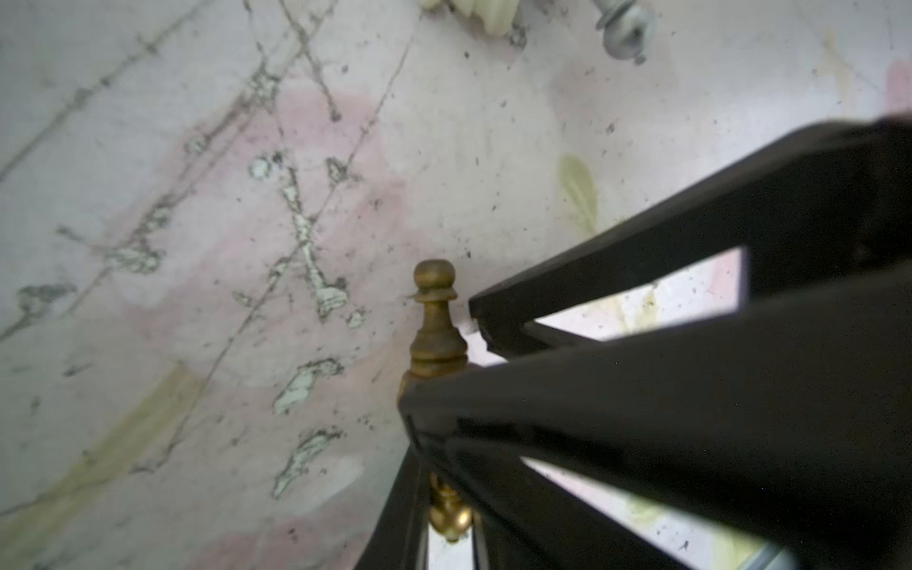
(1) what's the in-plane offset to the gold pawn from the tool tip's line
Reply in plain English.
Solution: Move the gripper 0.3 cm left and 3.9 cm up.
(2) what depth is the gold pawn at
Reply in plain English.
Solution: The gold pawn sits about 7.7 cm away.
